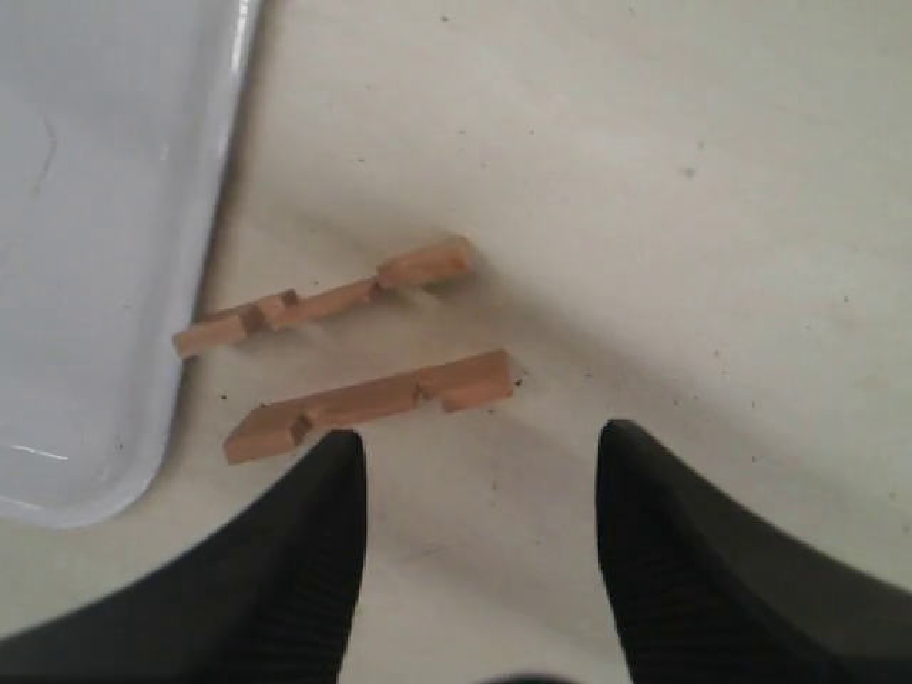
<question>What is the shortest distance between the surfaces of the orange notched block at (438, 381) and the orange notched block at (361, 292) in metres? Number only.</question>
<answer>0.024</answer>
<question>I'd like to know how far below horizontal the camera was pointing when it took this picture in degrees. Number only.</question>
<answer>77</answer>
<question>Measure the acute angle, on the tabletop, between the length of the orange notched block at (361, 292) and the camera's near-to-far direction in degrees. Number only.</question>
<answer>69</answer>
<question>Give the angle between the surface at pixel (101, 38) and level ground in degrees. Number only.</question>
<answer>0</answer>
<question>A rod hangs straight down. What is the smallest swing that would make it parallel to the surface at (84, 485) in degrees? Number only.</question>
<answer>62</answer>
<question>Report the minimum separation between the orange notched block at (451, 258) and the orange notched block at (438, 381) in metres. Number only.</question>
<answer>0.024</answer>
